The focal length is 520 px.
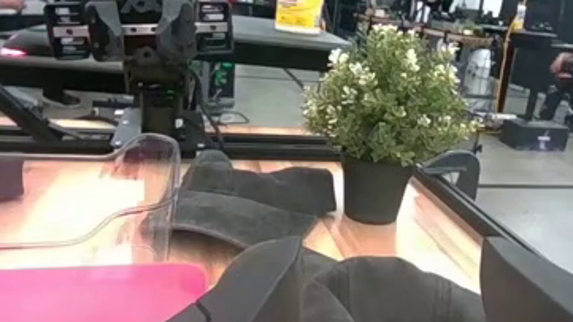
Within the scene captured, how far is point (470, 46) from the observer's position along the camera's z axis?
4.48 metres

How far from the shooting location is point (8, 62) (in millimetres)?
1007

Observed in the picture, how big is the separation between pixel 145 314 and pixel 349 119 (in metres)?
0.27

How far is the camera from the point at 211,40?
59.1 centimetres

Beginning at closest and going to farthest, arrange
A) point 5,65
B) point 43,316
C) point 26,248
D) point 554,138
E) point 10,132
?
point 43,316 < point 26,248 < point 10,132 < point 5,65 < point 554,138

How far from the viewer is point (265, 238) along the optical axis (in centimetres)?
50.2

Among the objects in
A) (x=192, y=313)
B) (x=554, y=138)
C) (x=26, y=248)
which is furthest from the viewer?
(x=554, y=138)

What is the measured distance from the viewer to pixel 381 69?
0.51 m

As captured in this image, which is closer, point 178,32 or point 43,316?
point 43,316

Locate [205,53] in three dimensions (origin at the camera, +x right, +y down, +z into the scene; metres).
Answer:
(-0.088, -0.120, 0.592)

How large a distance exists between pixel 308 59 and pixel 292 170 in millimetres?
569

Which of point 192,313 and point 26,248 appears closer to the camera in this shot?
point 192,313

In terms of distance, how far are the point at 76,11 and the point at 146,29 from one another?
0.07 meters

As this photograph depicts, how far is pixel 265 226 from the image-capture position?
0.52 meters

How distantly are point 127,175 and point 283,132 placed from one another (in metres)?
0.28

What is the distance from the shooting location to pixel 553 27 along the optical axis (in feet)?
14.12

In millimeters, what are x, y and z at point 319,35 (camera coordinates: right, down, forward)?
(80, -287, 1183)

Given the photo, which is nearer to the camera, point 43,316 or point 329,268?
point 43,316

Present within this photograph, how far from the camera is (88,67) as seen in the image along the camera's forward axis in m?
1.03

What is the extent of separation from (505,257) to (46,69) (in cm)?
106.3

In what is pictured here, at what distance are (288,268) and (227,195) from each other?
462 millimetres

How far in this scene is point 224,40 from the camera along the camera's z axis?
0.59 meters

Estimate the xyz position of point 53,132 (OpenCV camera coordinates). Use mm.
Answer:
(-308, -38, 728)
